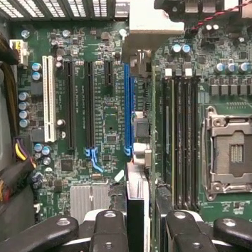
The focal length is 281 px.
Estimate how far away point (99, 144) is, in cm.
29.5
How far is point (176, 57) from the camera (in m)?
0.295
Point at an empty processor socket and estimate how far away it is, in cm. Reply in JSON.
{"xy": [236, 151], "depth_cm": 30.1}
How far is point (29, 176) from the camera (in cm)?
28.5
